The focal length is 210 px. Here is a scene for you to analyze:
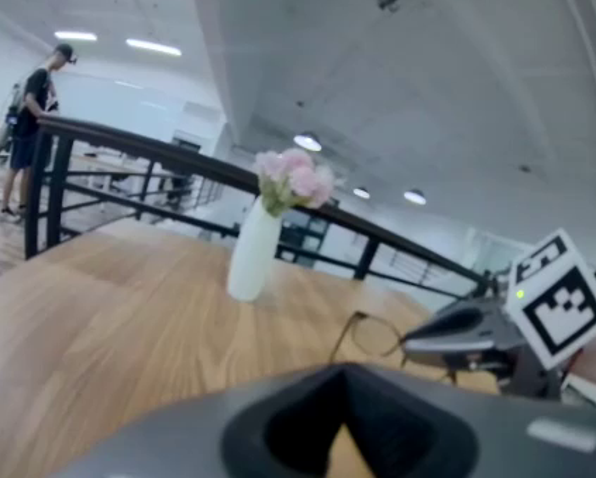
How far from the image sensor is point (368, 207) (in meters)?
6.323

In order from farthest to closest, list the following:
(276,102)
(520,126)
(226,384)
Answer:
(276,102)
(520,126)
(226,384)

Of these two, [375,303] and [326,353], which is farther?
[375,303]

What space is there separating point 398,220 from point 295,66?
469.1 centimetres

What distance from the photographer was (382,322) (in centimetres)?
49.3

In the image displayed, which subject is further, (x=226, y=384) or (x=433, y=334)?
(x=226, y=384)

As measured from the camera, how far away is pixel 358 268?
100.3 centimetres

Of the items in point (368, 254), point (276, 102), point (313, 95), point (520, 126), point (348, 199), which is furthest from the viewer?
point (348, 199)

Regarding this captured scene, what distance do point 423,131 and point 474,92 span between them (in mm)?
1377

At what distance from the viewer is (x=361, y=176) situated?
6.086 metres

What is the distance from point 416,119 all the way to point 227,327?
4.305m

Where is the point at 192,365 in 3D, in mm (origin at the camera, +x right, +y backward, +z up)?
(-130, -220, -145)

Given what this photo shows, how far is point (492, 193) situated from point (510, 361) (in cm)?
580.6

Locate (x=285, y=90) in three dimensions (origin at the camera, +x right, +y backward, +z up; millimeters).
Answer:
(-337, -3772, 2867)

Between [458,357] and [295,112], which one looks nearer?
[458,357]

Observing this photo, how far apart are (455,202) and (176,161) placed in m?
5.952

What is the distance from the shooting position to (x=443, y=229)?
497.9 cm

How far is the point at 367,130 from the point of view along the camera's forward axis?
419.2cm

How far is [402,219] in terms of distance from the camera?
574.8cm

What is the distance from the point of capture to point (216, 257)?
58.1cm

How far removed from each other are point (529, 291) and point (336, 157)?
637.4cm

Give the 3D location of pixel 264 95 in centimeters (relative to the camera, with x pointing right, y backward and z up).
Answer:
(-78.6, -406.1, 296.6)

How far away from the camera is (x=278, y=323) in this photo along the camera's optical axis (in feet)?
1.210
